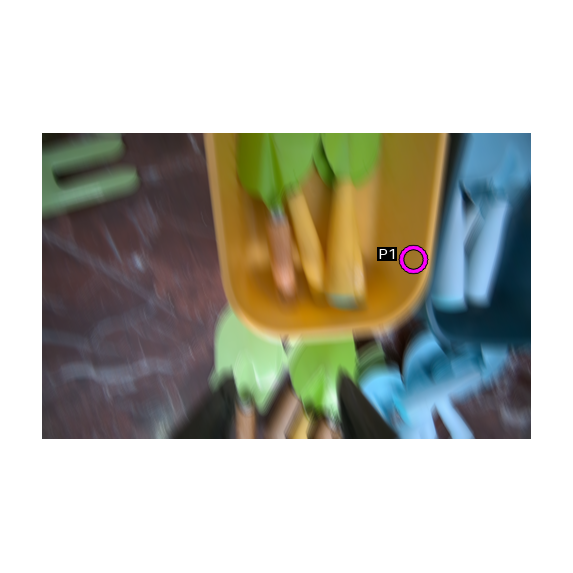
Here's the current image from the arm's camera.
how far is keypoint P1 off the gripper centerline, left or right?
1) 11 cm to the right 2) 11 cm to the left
1
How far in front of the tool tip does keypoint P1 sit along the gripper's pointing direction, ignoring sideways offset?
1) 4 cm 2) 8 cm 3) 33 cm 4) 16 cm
2
